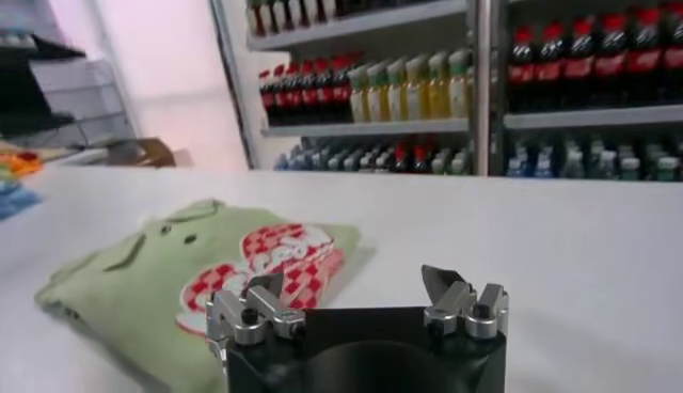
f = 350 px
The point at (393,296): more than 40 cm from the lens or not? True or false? false
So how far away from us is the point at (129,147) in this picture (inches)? 117.4 in
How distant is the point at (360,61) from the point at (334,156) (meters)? 0.404 m
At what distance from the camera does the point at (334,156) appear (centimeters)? 152.0 cm
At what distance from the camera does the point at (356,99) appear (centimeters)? 131.4 cm
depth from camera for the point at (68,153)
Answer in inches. 52.0 in
